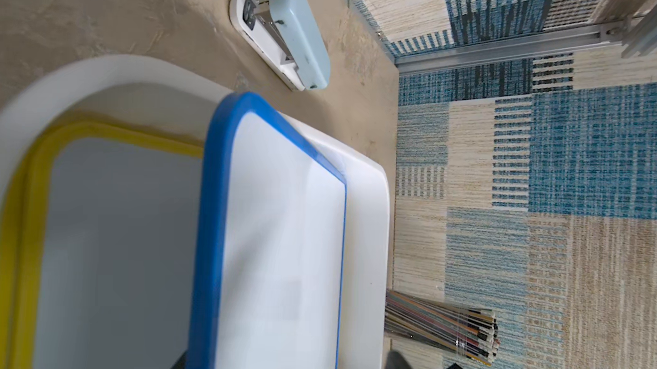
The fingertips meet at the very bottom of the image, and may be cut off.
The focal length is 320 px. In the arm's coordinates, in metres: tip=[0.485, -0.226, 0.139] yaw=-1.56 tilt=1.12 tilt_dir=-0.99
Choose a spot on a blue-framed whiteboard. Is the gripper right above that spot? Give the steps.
Blue-framed whiteboard: at (274, 255)
Going straight down, the gripper lands at: (253, 354)
Error right in the picture ≈ 0.017 m
Error up in the picture ≈ 0.027 m
Picture right, in the arm's axes = (cos(yaw), sin(yaw)) = (cos(-1.56), sin(-1.56)) = (0.011, -1.000)
Picture up, in the arm's axes = (-sin(yaw), cos(yaw)) = (1.000, 0.011)
Move = error right × picture right + error up × picture up = 0.017 × (0.011, -1.000) + 0.027 × (1.000, 0.011) = (0.027, -0.017) m
Goal = tip + move = (0.485, -0.226) + (0.027, -0.017) = (0.512, -0.243) m
Length of the move = √(0.027² + (-0.017)²) = 0.032 m
Lined up (within 0.02 m)? 0.032 ≥ 0.02, so no
